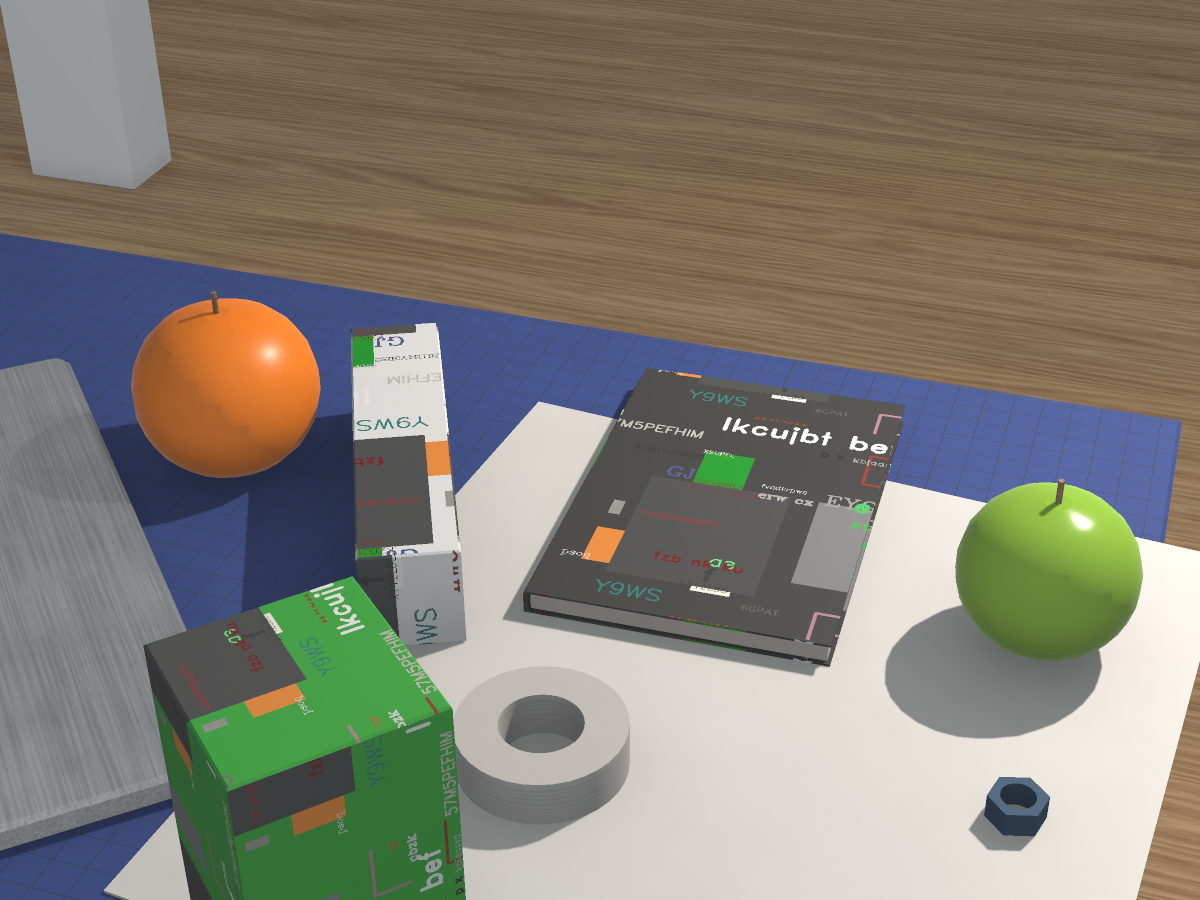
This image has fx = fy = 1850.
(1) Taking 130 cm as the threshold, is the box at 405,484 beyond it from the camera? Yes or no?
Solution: no
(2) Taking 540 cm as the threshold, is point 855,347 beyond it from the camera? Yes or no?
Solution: no
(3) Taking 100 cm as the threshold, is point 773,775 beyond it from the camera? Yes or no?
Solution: no
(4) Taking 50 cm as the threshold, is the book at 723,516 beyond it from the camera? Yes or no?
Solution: yes
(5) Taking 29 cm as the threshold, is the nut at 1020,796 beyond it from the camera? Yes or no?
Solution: yes
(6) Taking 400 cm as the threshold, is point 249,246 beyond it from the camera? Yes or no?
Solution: no
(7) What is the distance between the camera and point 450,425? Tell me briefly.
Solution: The camera is separated from point 450,425 by 89 cm.
